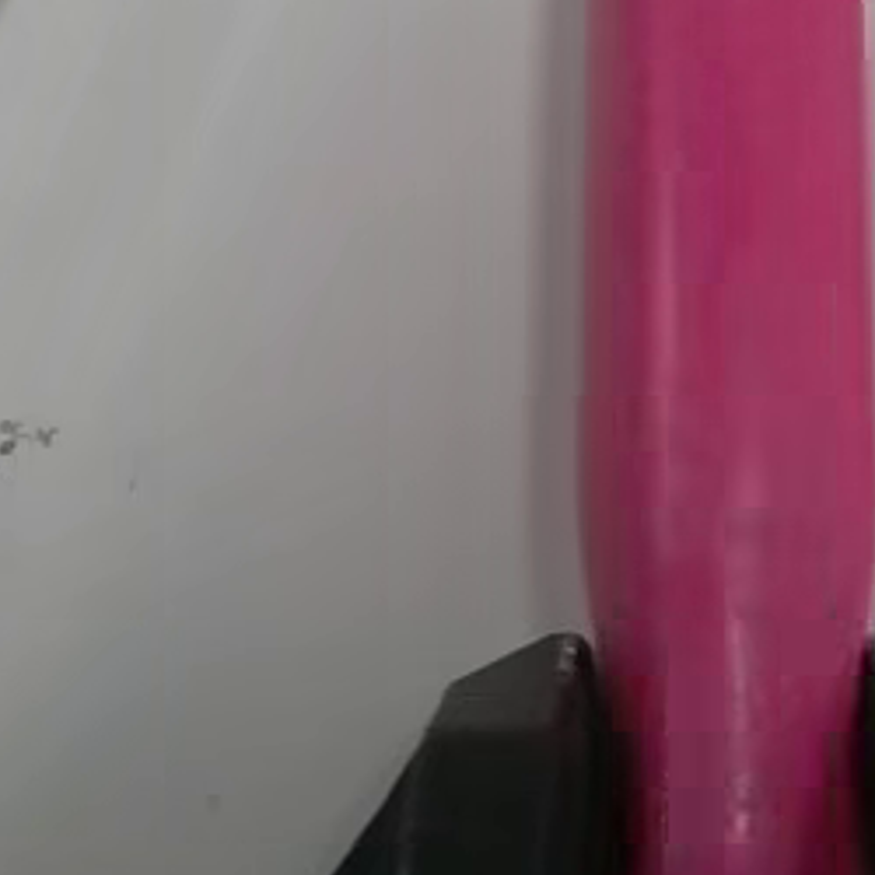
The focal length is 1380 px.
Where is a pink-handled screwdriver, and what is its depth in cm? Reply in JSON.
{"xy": [719, 250], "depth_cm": 9.7}
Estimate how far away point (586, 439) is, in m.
0.102
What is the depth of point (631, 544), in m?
0.095
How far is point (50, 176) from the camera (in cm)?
10.9
